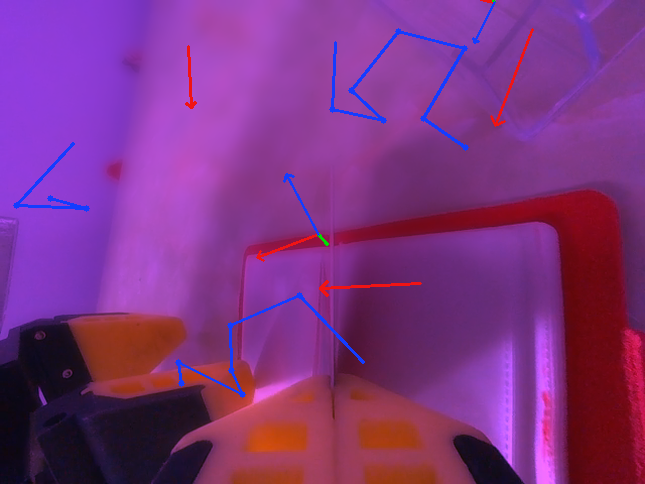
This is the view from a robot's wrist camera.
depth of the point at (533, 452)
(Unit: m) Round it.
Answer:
0.08
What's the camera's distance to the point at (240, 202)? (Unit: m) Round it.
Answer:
0.23
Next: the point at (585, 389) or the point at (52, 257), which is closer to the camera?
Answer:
point at (585, 389)
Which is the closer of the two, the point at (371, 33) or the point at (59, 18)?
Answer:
point at (371, 33)
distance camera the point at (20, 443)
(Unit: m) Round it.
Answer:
0.15
